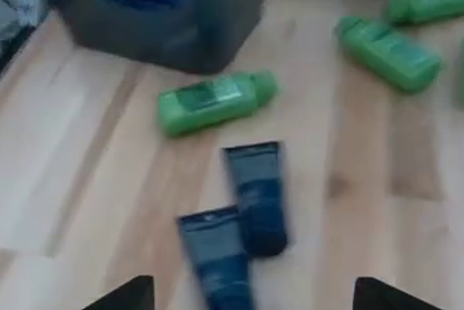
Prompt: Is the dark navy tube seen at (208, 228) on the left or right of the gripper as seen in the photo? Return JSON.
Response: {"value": "left"}

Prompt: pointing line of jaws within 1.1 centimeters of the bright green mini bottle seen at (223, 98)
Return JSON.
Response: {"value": false}

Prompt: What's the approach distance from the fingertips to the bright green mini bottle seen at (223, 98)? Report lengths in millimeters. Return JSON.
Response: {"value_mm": 265}

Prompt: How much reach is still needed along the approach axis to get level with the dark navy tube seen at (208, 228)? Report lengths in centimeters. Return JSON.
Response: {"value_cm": 17.8}

